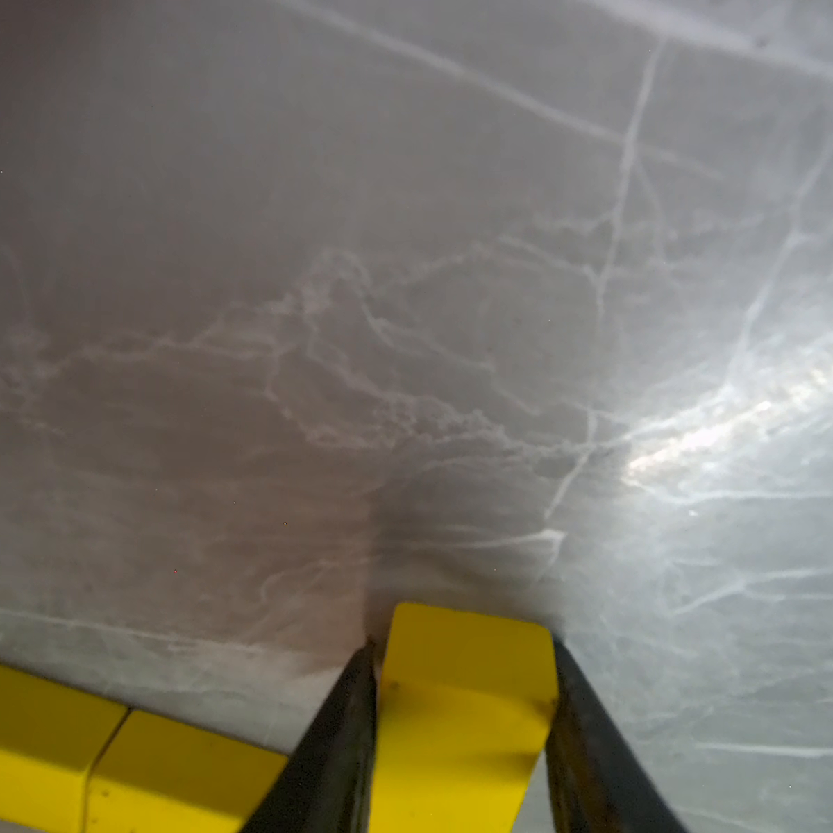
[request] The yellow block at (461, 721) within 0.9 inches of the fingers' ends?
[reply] yes
